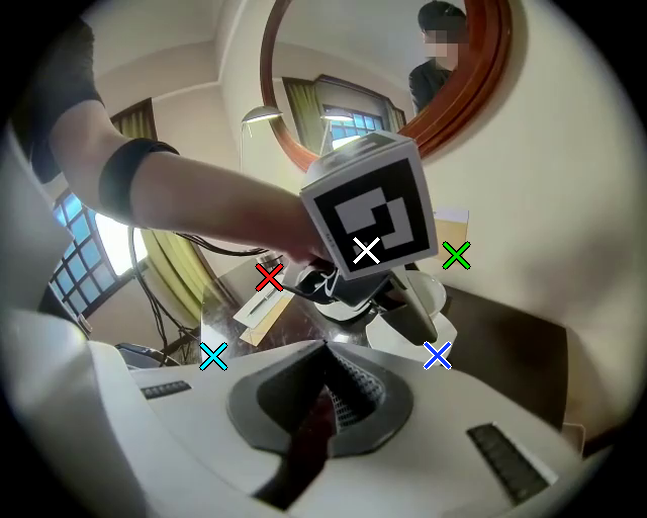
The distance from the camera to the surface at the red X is 55.3 cm.
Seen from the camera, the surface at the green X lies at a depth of 26.6 cm.
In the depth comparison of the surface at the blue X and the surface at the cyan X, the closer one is the surface at the blue X.
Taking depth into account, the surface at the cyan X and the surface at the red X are 32.1 cm apart.
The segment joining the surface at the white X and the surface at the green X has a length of 29.9 cm.
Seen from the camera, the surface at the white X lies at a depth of 10.4 cm.
